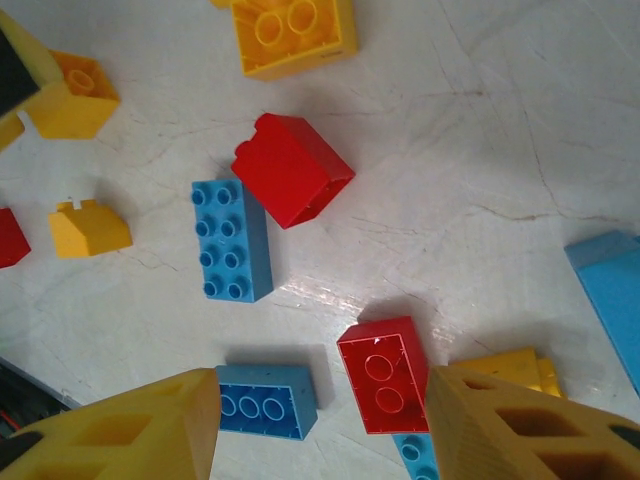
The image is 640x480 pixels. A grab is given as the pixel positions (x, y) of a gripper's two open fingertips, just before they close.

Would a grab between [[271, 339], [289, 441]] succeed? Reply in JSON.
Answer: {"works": true}

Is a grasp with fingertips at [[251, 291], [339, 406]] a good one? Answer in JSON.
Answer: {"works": false, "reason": "slips"}

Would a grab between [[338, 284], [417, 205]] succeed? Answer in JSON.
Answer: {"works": false, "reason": "misses"}

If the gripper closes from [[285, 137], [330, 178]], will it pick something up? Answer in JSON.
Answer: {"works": false, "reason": "too_narrow"}

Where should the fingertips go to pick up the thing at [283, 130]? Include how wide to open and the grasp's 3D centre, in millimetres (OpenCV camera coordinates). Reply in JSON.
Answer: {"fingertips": [[260, 218], [352, 112]], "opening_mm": 70, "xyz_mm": [-6, -34, 187]}

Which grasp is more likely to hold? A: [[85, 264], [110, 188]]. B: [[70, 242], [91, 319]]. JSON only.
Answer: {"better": "A", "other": "misses"}

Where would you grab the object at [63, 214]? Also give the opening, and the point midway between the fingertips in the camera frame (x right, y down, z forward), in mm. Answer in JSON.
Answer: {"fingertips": [[90, 180], [113, 265]], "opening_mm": 57, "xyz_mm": [-139, -12, 255]}

